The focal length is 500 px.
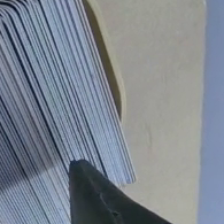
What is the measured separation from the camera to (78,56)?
14.8 cm

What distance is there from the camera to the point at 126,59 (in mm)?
254

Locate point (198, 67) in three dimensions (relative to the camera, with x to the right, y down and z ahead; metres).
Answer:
(0.046, -0.025, 0.298)

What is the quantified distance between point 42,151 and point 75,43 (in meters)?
0.034

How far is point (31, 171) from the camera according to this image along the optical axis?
0.150 m

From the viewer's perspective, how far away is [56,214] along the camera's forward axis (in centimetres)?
16.4

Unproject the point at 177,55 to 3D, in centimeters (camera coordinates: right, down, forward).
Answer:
(3.3, -3.0, 28.1)

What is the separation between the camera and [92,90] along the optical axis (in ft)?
0.511

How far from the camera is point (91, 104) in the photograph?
0.516 feet

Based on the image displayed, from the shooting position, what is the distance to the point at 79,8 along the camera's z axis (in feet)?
0.471

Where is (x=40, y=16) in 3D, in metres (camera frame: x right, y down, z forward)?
(-0.020, -0.026, 0.135)

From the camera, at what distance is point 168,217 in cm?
33.5

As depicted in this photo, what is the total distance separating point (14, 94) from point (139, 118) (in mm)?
148

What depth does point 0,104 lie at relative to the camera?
0.134m
